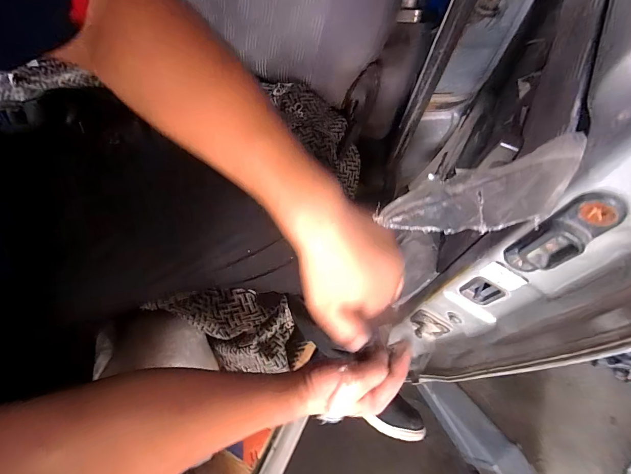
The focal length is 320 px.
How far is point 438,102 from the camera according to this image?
2.172ft

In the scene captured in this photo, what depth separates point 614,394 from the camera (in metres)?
1.315

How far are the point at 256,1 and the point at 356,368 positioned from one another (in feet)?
1.921

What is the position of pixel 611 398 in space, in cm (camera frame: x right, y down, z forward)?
(121.3, 65.9, 130.6)

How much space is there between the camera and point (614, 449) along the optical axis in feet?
4.006

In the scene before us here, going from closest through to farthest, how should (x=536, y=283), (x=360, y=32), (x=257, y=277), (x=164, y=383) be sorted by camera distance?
1. (x=536, y=283)
2. (x=164, y=383)
3. (x=257, y=277)
4. (x=360, y=32)

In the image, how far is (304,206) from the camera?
24.6 centimetres

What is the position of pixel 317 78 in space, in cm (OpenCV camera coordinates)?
(0.4, -27.9, 56.4)

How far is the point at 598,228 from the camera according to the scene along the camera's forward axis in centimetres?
17.6

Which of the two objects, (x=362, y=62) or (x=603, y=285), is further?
(x=362, y=62)

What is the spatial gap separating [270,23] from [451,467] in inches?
59.41

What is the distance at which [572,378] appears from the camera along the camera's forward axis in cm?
136.8

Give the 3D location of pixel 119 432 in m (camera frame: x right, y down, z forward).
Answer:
(-0.154, 0.153, 0.250)

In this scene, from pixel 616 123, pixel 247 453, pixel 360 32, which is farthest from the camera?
pixel 247 453

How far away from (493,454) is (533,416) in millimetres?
567

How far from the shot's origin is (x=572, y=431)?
120.2 cm

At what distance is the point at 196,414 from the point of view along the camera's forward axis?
0.961ft

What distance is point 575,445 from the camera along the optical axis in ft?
3.913

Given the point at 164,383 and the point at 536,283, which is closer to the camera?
the point at 536,283

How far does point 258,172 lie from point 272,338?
1.102 feet

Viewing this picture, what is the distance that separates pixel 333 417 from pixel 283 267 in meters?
0.172

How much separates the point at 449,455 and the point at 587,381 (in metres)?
0.684
